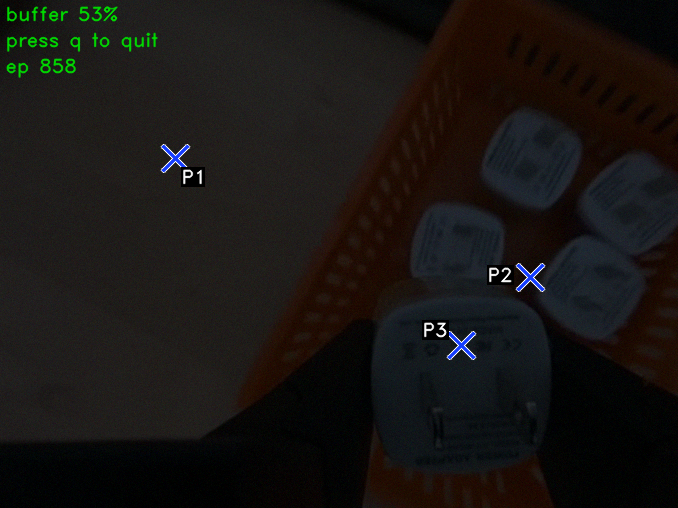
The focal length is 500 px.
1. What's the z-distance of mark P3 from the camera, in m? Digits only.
0.080
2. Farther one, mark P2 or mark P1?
mark P1
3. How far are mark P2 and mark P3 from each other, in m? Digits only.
0.120
